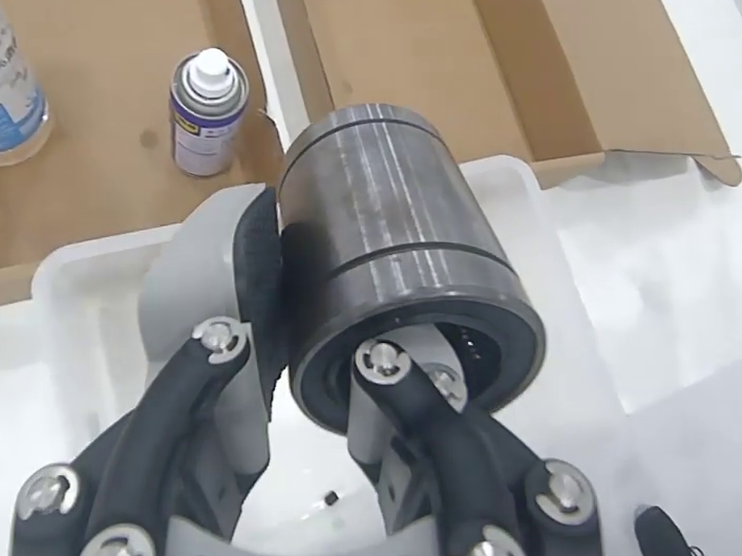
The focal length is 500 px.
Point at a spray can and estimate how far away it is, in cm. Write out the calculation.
Location: (209, 114)
Endpoints: (170, 112), (245, 112)
Size in pixels = 245 - 170 = 75 px
True size ≈ 4.3 cm
Depth = focal length × true size / size in pixels = 500 × 4.3 / 75 = 28.7 cm
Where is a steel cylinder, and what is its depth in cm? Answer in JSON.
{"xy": [397, 242], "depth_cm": 10.4}
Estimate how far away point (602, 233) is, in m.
0.449
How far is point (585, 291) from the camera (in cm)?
42.6
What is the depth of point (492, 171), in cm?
32.0
